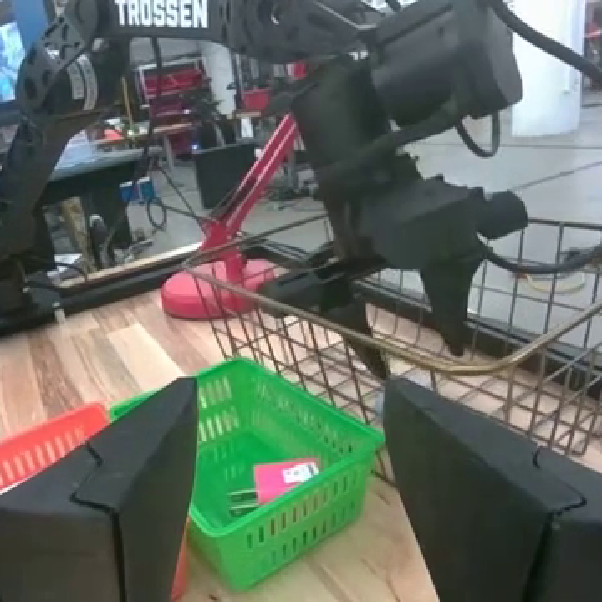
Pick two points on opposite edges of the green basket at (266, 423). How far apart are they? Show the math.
Physical span: about 11.4 cm
Edges: (282, 566), (291, 384)
Apparent span = sqrt((291 - 282)^2 + (566 - 384)^2) = 182 px
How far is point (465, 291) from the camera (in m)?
0.37
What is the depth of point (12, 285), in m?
0.69
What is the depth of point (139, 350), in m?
0.59
